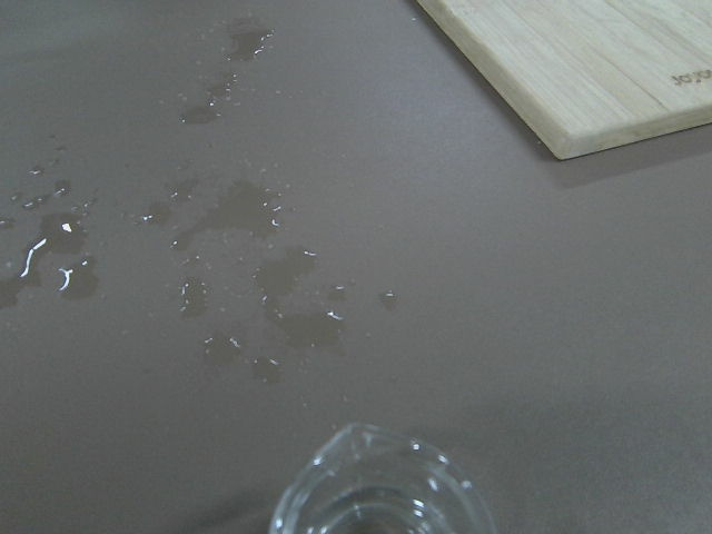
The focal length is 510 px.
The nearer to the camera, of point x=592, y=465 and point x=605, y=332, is point x=592, y=465.
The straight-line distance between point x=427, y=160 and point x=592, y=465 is 17 cm.
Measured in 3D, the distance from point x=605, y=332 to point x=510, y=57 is 19 cm.
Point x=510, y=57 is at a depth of 31 cm.
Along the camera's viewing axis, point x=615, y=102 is 28 cm out.
